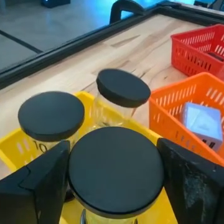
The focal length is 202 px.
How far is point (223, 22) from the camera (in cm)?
54.5
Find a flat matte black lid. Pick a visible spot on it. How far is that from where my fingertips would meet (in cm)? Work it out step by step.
Where the fingertips would meet: at (116, 149), depth ≈ 11.0 cm
Flat matte black lid: at (112, 169), depth ≈ 9.2 cm
Ahead = object depth − fingertip depth = 9.2 − 11.0 = -1.8 cm
Right of the fingertips ≈ -0.3 cm
Down from the fingertips ≈ 0.6 cm
Straight-line distance = √(ahead² + right² + down²) = √((-1.8)² + (-0.3)² + 0.6²) = 1.9 cm
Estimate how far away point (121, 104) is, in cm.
15.3
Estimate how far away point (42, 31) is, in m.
2.69
